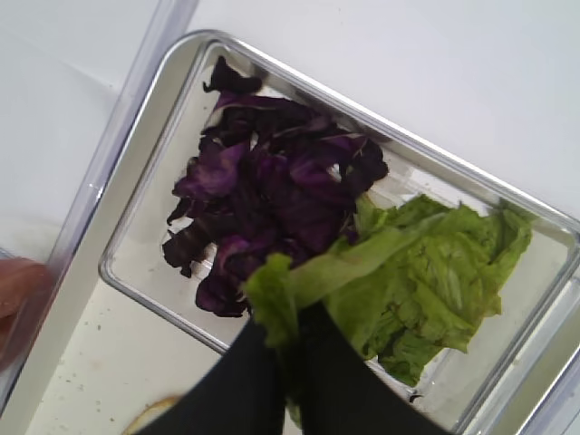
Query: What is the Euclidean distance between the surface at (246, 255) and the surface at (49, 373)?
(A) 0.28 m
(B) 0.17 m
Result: B
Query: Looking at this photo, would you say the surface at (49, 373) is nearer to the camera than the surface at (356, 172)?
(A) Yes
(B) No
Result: B
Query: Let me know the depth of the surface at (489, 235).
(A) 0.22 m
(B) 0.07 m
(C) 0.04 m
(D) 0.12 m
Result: A
